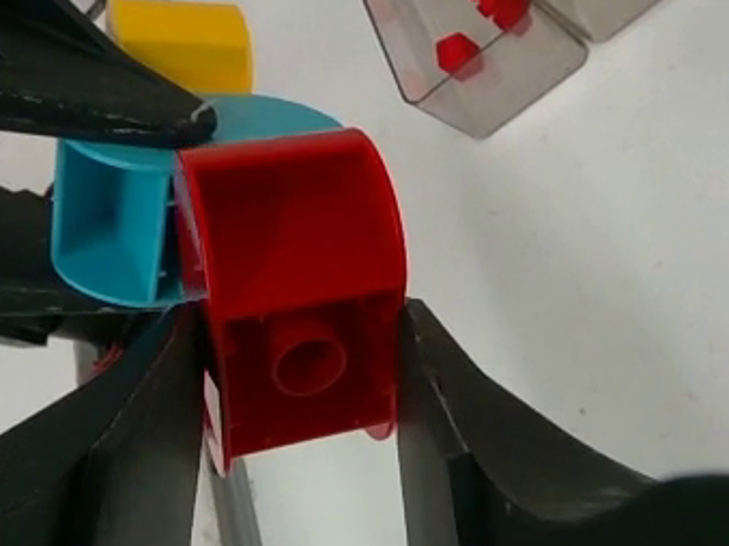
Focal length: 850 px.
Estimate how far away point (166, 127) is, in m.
0.162
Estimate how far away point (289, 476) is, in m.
0.487
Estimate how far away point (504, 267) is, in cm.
42.4
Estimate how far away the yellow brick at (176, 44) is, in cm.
19.1
